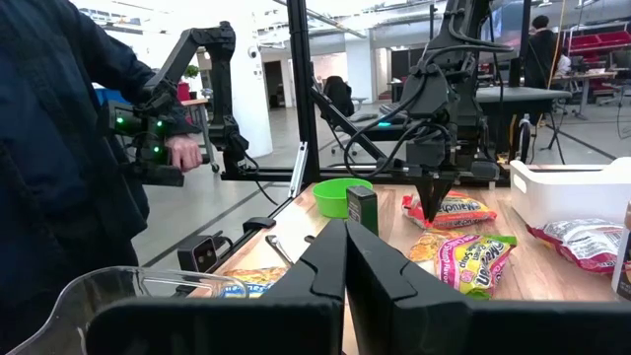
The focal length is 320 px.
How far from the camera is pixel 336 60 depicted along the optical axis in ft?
14.290

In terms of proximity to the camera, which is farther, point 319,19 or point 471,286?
point 319,19

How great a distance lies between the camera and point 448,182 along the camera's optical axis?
1.612ft

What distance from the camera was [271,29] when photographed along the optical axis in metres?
4.328

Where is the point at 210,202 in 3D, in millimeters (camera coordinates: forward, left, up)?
(3224, 1065, -229)

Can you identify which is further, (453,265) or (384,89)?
(384,89)

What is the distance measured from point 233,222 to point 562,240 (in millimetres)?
2528

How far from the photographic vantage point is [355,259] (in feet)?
0.274

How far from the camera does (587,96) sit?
4786 millimetres

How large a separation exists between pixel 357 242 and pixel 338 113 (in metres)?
0.718

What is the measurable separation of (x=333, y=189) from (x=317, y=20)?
4.106 metres

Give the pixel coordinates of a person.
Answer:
[59, 148]

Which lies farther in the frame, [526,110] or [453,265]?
[526,110]

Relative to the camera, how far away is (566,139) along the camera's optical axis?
13.265ft

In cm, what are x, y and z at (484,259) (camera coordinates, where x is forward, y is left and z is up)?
(36.4, -19.2, -9.1)

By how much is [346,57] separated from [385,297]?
4612 mm

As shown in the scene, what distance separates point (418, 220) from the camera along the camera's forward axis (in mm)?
557

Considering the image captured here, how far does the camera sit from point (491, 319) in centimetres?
3.5
